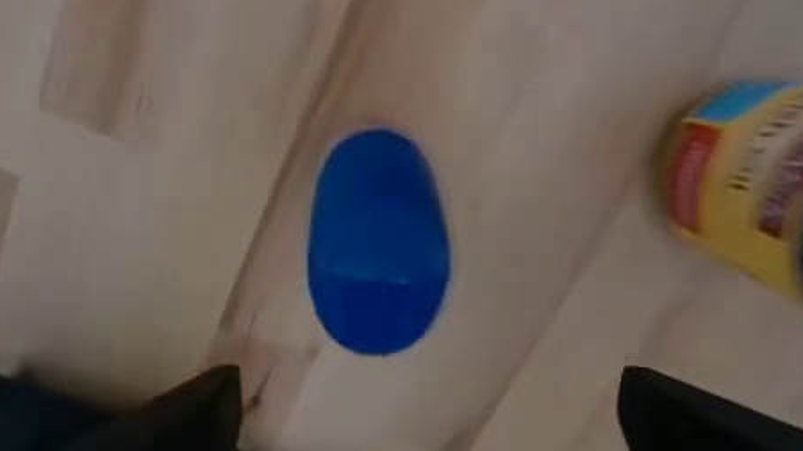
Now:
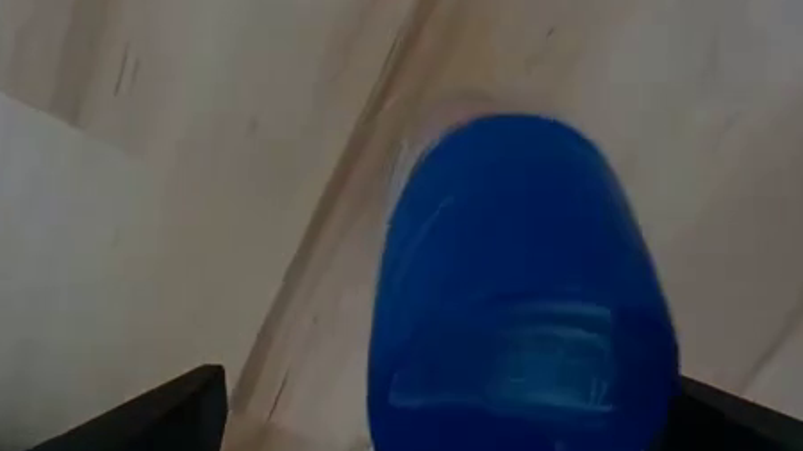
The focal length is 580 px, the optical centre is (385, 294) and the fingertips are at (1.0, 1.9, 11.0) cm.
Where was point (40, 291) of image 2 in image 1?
[85, 255]
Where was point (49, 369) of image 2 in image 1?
[92, 310]
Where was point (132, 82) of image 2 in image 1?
[150, 103]
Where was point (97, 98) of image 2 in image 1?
[125, 115]
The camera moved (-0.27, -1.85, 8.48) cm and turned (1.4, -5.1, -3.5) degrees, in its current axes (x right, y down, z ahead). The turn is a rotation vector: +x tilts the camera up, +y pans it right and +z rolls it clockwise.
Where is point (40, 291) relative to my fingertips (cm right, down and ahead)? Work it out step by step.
Same point in image 1: (85, 255)
Lens distortion: small
With the camera's turn undone = (85, 255) rotated by (-1.4, 5.1, 3.5) degrees = (150, 255)
Disparity in x = 150 - 40 = 110 px
Pixels from centre = 150 - 385 = -235 px
Depth = (focal length × move right - pixels from centre × move ahead) / disparity = (580 × (-0.27) - (-235) × 8.48) / 110 = (-156.6 - (-1992.8)) / 110 = 1836.2 / 110 = 16.7 cm
Right of the camera = (x - centre x) × depth / focal length = (40 - 385) × 16.7 / 580 = -9.9 cm
Down from the camera = (y - centre y) × depth / focal length = (291 - 294) × 16.7 / 580 = -0.1 cm
Offset = (right, down, depth) - fingertips = (-9.9, -0.1, 16.7) - (1.0, 1.9, 11.0) = (-10.9, -2.0, 5.7) cm
Between the fingers? no
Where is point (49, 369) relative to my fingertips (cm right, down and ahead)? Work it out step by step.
Same point in image 1: (92, 310)
Lens distortion: small
With the camera's turn undone = (92, 310) rotated by (-1.4, 5.1, 3.5) degrees = (153, 308)
Disparity in x = 153 - 49 = 104 px
Pixels from centre = 153 - 385 = -232 px
Depth = (focal length × move right - pixels from centre × move ahead) / disparity = (580 × (-0.27) - (-232) × 8.48) / 104 = (-156.6 - (-1967.36)) / 104 = 1810.76 / 104 = 17.4 cm
Right of the camera = (x - centre x) × depth / focal length = (49 - 385) × 17.4 / 580 = -10.1 cm
Down from the camera = (y - centre y) × depth / focal length = (369 - 294) × 17.4 / 580 = 2.2 cm
Offset = (right, down, depth) - fingertips = (-10.1, 2.2, 17.4) - (1.0, 1.9, 11.0) = (-11.1, 0.3, 6.4) cm
Between the fingers? no
